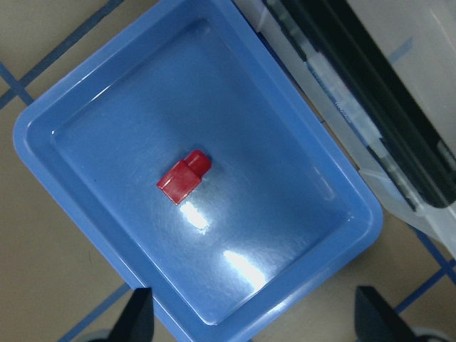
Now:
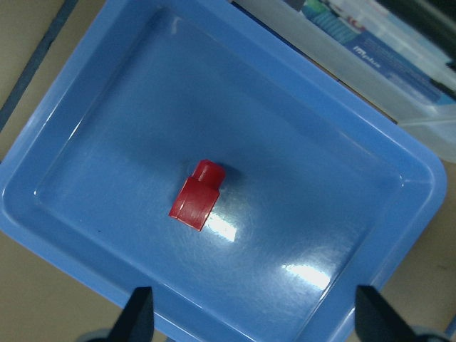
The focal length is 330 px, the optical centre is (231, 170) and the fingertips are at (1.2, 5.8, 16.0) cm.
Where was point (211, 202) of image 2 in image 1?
[193, 185]
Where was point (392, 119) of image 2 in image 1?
[355, 165]
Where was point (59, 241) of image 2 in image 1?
[61, 178]
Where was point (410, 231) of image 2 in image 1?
[342, 256]
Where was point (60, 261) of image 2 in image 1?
[57, 194]
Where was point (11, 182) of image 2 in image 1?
[38, 118]
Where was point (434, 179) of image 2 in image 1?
[373, 222]
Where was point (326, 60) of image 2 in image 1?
[318, 104]
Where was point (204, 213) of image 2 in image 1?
[184, 192]
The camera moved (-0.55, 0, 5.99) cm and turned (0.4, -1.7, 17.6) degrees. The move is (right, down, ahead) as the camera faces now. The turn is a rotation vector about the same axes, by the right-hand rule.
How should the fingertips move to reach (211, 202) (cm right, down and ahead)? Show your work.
In image 1: (193, 185)
Lens distortion: small
Without the rotation = (193, 185) rotated by (-0.4, 1.7, -17.6) degrees = (209, 197)
Shift in y = 197 - 202 = -5 px, too small to triangulate
Estimated depth ≈ 27.8 cm
Right of the camera = (x - centre x) × depth / focal length = (211 - 231) × 27.8 / 330 = -1.7 cm
Down from the camera = (y - centre y) × depth / focal length = (202 - 170) × 27.8 / 330 = 2.7 cm
Offset = (right, down, depth) - fingertips = (-1.7, 2.7, 27.8) - (1.2, 5.8, 16.0) = (-2.9, -3.1, 11.8) cm
Between the fingers? no
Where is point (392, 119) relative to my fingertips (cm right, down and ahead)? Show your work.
In image 1: (355, 165)
Lens distortion: small
Without the rotation = (355, 165) rotated by (-0.4, 1.7, -17.6) degrees = (359, 128)
Shift in x = 359 - 392 = -33 px
Pixels from centre = 359 - 231 = 128 px
Depth = (focal length × move right - pixels from centre × move ahead) / shift = (330 × (-0.55) - 128 × 5.99) / (-33) = (-181.5 - 766.72) / (-33) = -948.22 / (-33) = 28.7 cm
Right of the camera = (x - centre x) × depth / focal length = (392 - 231) × 28.7 / 330 = 14.0 cm
Down from the camera = (y - centre y) × depth / focal length = (119 - 170) × 28.7 / 330 = -4.4 cm
Offset = (right, down, depth) - fingertips = (14.0, -4.4, 28.7) - (1.2, 5.8, 16.0) = (12.8, -10.2, 12.7) cm
Between the fingers? no
